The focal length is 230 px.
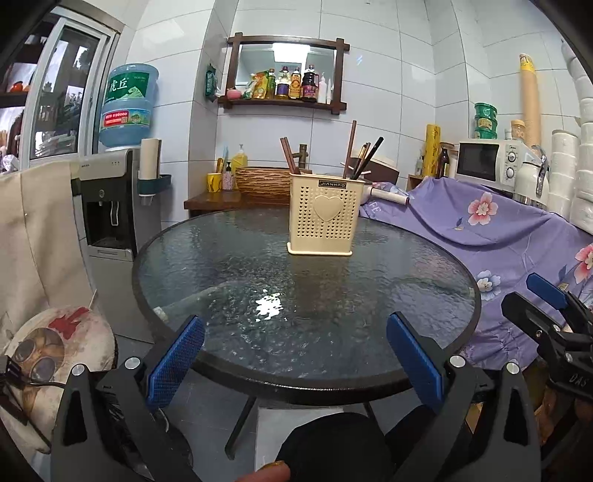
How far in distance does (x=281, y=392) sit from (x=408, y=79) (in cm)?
181.2

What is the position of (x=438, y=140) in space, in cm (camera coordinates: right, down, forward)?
(90.0, -68.8, 111.4)

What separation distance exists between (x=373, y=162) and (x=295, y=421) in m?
1.28

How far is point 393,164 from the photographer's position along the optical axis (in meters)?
1.18

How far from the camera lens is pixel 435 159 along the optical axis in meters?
1.16

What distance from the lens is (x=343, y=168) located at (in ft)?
4.47

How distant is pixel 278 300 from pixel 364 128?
136.2 cm

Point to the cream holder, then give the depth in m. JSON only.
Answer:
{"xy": [321, 217], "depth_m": 0.431}

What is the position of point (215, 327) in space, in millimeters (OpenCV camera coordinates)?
(-94, 91, 240)

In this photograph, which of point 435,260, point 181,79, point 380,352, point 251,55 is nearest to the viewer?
point 380,352

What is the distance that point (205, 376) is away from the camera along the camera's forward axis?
0.621ft

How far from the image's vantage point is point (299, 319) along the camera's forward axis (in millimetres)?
271

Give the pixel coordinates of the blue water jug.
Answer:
[127,108]

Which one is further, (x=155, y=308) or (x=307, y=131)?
(x=307, y=131)

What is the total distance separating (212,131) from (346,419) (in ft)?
4.71

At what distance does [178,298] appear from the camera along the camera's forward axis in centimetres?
28.3

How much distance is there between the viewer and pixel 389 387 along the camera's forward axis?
17.7 centimetres

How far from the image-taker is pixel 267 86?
1.07 meters

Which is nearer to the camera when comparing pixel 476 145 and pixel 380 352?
pixel 380 352
